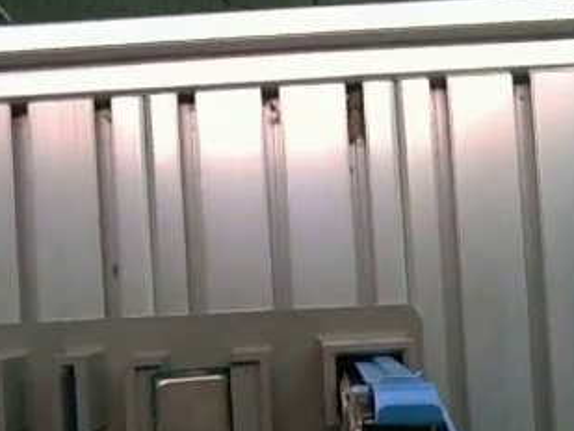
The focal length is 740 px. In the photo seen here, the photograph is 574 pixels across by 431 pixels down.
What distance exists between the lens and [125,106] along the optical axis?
361mm

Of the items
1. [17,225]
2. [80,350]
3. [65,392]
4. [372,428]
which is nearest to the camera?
[372,428]

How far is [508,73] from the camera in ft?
1.172

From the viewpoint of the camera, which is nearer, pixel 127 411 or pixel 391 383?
pixel 391 383

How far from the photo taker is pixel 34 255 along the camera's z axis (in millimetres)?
358

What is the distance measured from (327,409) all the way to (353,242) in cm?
8.5

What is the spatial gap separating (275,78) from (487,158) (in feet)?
0.355

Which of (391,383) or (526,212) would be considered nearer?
(391,383)

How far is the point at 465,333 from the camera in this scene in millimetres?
343

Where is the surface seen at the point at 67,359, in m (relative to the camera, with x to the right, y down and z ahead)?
(-0.094, 0.062, 0.317)

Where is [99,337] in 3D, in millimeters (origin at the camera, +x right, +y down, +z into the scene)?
(-87, 57, 341)

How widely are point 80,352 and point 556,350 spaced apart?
0.723 ft

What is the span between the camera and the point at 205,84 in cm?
36.1

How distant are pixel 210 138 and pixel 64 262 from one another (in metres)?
0.092

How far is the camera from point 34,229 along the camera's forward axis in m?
0.359

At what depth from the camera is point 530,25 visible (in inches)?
14.13

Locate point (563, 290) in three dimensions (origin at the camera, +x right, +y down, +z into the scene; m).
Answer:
(0.132, 0.036, 0.345)

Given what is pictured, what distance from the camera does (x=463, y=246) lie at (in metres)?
0.348

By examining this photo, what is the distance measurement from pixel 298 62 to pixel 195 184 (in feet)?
0.250

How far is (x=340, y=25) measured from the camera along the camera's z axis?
36.0 centimetres

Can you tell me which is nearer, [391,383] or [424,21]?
[391,383]

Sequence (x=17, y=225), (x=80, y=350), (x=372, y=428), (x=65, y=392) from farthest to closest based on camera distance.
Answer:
1. (x=17, y=225)
2. (x=80, y=350)
3. (x=65, y=392)
4. (x=372, y=428)

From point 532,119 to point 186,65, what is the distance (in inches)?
6.62
